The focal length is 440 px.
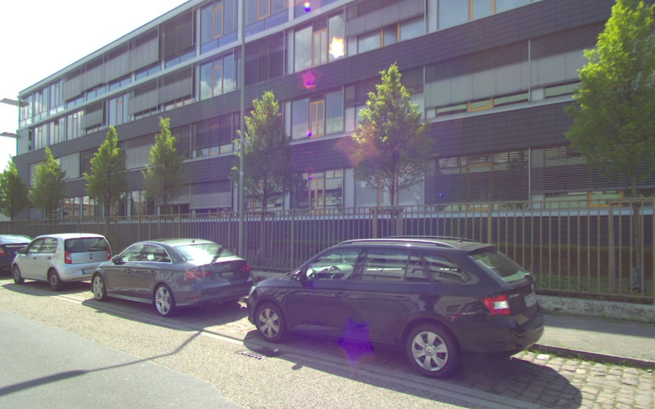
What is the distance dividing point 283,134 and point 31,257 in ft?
26.7

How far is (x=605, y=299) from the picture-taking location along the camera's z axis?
7.28 m

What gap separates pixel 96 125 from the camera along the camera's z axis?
3618 centimetres

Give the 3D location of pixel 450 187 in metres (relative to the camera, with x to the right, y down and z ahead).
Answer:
(4.84, -0.66, 17.59)

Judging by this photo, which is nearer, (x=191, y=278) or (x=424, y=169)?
(x=191, y=278)

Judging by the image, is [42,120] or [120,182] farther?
[42,120]

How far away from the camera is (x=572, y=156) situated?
15.3 m

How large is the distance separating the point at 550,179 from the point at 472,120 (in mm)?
3540

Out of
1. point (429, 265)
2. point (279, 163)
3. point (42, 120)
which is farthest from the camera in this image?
point (42, 120)

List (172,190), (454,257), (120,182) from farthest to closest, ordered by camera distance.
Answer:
(120,182)
(172,190)
(454,257)

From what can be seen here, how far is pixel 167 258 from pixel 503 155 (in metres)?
13.0

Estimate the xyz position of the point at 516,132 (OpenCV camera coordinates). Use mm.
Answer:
(6810, -2531, 16206)

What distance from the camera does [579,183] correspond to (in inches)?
593

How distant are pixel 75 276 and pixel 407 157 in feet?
29.8

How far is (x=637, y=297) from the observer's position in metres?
7.13

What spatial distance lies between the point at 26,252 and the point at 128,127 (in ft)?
74.2

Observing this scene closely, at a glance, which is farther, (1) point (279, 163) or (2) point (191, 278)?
(1) point (279, 163)

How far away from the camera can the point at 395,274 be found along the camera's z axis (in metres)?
5.03

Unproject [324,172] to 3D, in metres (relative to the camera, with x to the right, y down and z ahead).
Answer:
(-0.14, -1.52, 21.54)

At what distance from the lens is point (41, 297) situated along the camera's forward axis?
928 centimetres

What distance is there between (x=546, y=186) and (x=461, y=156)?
3294 millimetres

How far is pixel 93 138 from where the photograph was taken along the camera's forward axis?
35648 mm

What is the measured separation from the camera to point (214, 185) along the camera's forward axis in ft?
86.4
